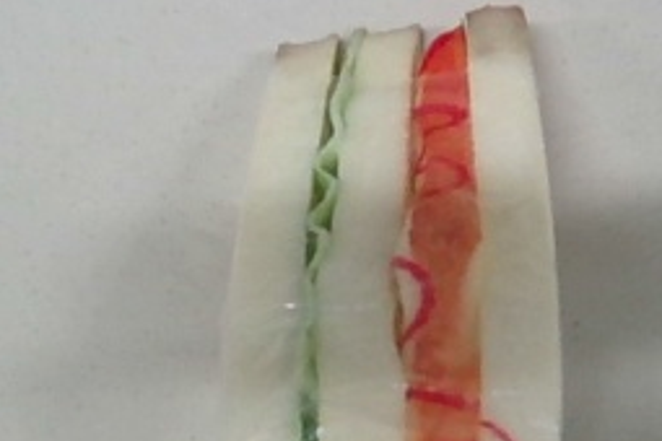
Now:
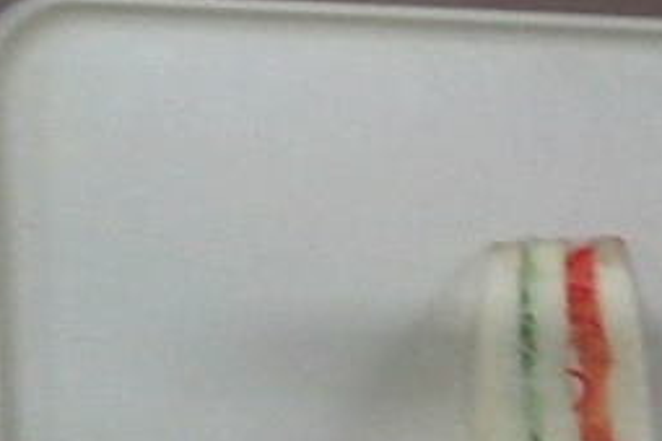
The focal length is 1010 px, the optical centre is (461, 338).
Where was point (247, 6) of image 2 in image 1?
out of view
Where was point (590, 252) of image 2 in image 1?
[462, 39]
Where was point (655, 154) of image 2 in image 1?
out of view
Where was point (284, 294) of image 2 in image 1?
out of view
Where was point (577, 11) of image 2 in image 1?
out of view
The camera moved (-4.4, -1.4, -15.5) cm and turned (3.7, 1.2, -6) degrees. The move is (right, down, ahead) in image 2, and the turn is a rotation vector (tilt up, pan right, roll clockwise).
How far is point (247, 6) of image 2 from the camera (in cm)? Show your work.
In image 1: out of view, so can't triangulate
Depth by eye ≈ 32.9 cm
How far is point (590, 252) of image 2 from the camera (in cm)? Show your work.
In image 1: (462, 39)
Lens distortion: small
Corrected for the turn = (462, 39) rotated by (-3.7, -1.2, 6) degrees = (468, 109)
Shift in y = 109 - 252 = -143 px
Pixels from centre = 109 - 338 = -229 px
Depth = (focal length * move down - pixels from centre * move ahead) / shift = (1010 * (-1.4) - (-229) * (-15.5)) / (-143) = (-1414 - 3549.5) / (-143) = -4963.5 / (-143) = 34.7 cm
